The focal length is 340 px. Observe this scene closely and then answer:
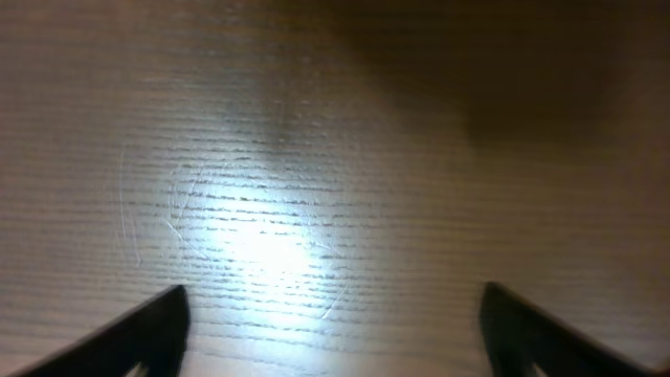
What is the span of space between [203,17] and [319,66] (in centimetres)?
4.4

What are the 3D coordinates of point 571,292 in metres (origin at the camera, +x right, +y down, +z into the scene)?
(0.117, 0.052, 0.164)

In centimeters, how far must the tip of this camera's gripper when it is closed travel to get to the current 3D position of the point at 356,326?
8.2

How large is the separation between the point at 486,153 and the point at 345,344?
114 mm

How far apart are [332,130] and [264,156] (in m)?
0.03

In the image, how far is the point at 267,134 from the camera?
13.4cm

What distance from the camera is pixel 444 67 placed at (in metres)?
0.13

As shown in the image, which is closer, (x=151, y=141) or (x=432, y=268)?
(x=151, y=141)

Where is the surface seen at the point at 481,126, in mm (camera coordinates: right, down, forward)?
(60, -24, 135)

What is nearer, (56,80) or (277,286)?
(56,80)

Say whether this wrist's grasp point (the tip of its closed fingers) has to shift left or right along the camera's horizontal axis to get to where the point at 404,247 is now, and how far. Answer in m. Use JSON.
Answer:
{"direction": "right", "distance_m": 0.033}

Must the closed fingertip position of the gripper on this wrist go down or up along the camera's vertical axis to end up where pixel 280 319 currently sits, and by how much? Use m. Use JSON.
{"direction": "down", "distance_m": 0.030}

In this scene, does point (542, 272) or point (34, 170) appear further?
point (542, 272)

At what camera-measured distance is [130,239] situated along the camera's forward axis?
0.489 feet

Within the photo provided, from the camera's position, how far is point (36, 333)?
165mm

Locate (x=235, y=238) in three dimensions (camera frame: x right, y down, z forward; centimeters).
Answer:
(-4.3, 2.3, 15.0)

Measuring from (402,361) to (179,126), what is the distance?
157 millimetres

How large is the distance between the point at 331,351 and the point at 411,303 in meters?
0.05

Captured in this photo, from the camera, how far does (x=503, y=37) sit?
12.4cm

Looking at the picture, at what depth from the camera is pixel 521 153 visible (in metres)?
0.14

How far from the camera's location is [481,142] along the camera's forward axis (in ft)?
0.45

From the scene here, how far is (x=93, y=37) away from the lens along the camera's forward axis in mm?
120

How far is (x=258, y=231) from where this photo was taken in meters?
0.15

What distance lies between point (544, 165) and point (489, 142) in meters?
0.03

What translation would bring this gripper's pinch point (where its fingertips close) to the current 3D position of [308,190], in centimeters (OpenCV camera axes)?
(-1.0, -3.4, 4.8)
